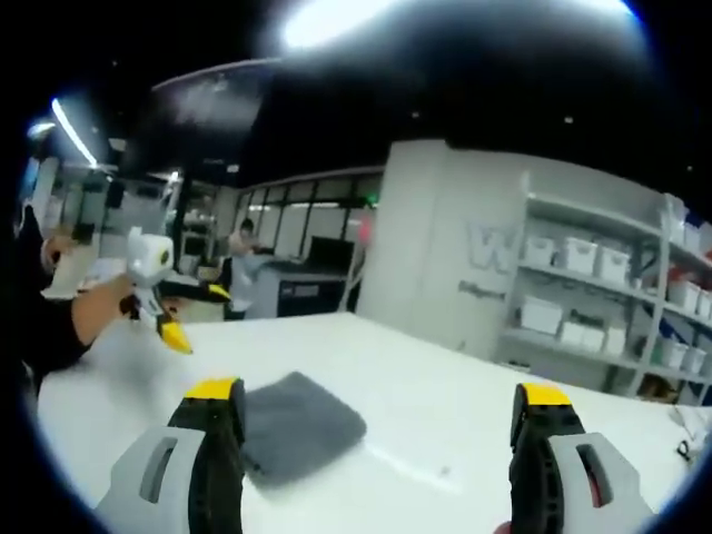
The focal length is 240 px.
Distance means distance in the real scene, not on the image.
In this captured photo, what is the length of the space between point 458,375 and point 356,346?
338 millimetres

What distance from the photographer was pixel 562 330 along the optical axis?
1.654 meters

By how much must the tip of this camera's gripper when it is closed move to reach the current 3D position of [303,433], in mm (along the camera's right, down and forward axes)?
(-100, 151, 124)

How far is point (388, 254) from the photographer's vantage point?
121.76 inches

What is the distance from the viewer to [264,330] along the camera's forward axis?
67.8 cm

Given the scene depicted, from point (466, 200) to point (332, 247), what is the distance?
6.854 ft

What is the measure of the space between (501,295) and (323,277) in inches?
80.41

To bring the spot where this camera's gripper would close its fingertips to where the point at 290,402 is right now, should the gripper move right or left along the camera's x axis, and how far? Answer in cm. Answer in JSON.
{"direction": "left", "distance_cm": 13.2}

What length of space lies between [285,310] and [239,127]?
2185mm

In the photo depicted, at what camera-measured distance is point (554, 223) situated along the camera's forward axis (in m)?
2.011

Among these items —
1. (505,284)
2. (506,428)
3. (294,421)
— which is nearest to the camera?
(294,421)

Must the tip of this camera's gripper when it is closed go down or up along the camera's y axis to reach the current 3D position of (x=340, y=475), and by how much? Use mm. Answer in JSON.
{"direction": "down", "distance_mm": 216}

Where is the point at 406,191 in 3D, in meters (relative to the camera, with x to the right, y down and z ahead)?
(0.485, -1.140, 3.004)

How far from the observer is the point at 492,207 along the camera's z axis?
247.6cm

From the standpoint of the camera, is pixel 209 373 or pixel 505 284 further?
pixel 505 284

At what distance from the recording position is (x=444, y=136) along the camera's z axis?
275.9 centimetres

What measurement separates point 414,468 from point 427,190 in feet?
9.909

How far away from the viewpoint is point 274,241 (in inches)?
196.14

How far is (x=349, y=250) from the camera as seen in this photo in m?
3.414

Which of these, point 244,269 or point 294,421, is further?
point 244,269

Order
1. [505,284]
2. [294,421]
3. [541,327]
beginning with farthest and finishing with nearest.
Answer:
[505,284], [541,327], [294,421]

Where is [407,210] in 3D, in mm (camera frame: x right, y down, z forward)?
(487, -862, 2979)

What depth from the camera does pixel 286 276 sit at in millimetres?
2266

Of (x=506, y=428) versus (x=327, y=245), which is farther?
(x=327, y=245)

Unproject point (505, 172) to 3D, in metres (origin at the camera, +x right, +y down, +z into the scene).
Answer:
(1.692, -1.301, 2.401)

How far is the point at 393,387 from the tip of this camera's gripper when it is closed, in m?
0.445

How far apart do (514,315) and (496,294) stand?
0.324 metres
